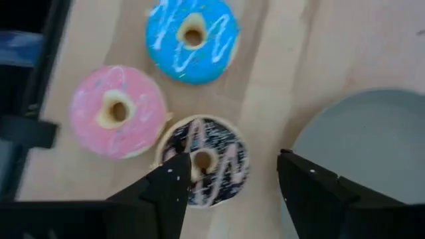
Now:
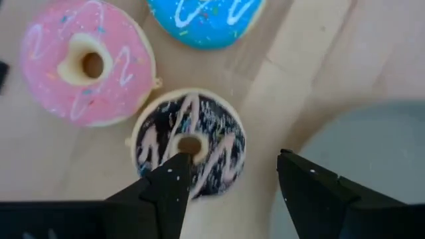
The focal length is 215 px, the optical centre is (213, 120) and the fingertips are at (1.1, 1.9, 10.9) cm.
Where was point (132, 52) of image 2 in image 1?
[148, 97]
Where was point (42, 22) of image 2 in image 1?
[84, 88]
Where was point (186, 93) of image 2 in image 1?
[192, 119]
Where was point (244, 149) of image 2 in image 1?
[247, 155]
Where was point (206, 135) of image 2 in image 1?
[213, 149]
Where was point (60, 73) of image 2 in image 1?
[98, 121]
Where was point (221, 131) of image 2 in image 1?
[225, 143]
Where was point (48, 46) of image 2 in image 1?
[88, 104]
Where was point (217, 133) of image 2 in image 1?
[222, 146]
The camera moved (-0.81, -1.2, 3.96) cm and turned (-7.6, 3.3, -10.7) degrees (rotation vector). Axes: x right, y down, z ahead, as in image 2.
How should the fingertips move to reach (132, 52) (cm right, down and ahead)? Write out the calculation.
Same point in image 1: (148, 97)
Lens distortion: small
Without the rotation = (148, 97) rotated by (7.6, -3.3, 10.7) degrees = (141, 53)
Shift in x = 141 - 132 = 9 px, too small to triangulate
Depth by eye: about 13.3 cm
Right of the camera = (x - centre x) * depth / focal length = (132 - 213) * 13.3 / 215 = -5.0 cm
Down from the camera = (y - centre y) * depth / focal length = (52 - 120) * 13.3 / 215 = -4.2 cm
Offset = (right, down, depth) - fingertips = (-5.0, -4.2, 13.3) - (1.1, 1.9, 10.9) = (-6.1, -6.1, 2.4) cm
Between the fingers? no
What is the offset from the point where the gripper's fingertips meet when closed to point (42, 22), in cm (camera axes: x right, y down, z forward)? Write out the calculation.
Same point in image 1: (84, 88)
Lens distortion: small
Without the rotation = (84, 88) rotated by (7.6, -3.3, 10.7) degrees = (73, 30)
Shift in x = 73 - 42 = 31 px
Pixels from centre = 73 - 213 = -140 px
Depth = (focal length * move right - pixels from centre * move ahead) / shift = (215 * (-0.81) - (-140) * 3.96) / 31 = (-174.15 - (-554.4)) / 31 = 380.25 / 31 = 12.3 cm
Right of the camera = (x - centre x) * depth / focal length = (42 - 213) * 12.3 / 215 = -9.8 cm
Down from the camera = (y - centre y) * depth / focal length = (22 - 120) * 12.3 / 215 = -5.6 cm
Offset = (right, down, depth) - fingertips = (-9.8, -5.6, 12.3) - (1.1, 1.9, 10.9) = (-10.9, -7.5, 1.4) cm
Between the fingers? no
